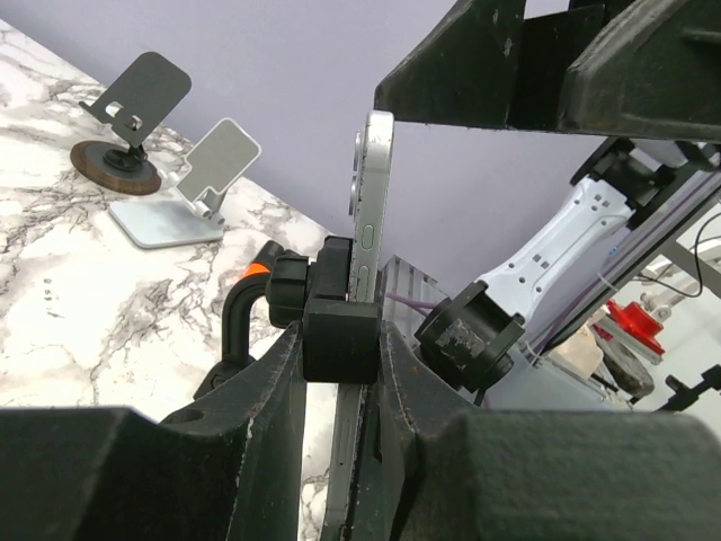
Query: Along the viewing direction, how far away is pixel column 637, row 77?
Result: 0.102 meters.
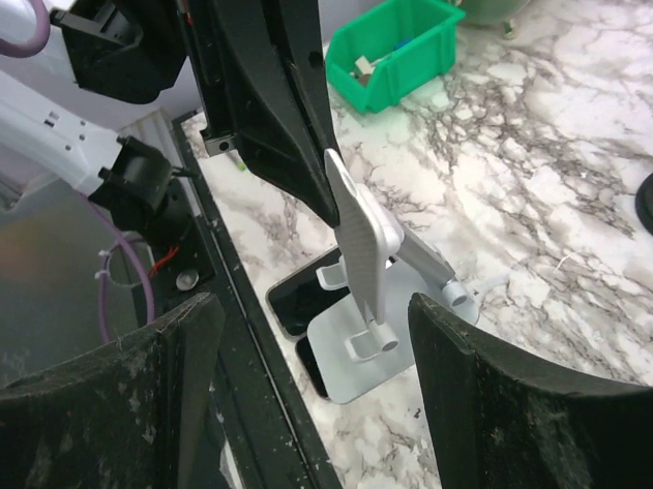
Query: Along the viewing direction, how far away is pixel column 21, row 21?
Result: 0.266 meters.
